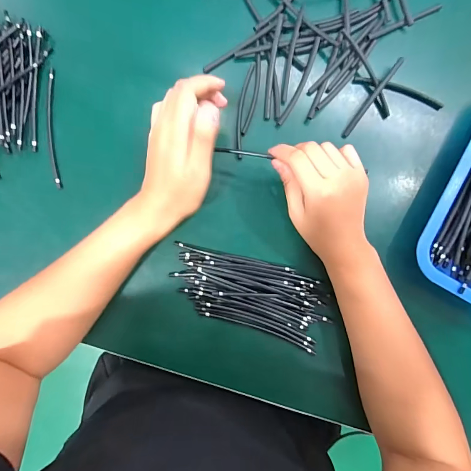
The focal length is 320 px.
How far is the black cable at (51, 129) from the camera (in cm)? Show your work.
Edge pixels: (49, 68), (58, 188)
True span ~ 13.8 cm
Span in pixels = sqrt((58 - 49)**2 + (188 - 68)**2) = 120 px
Distance from the camera = focal length * true span / span in pixels = 320 * 13.8 / 120 = 36.8 cm
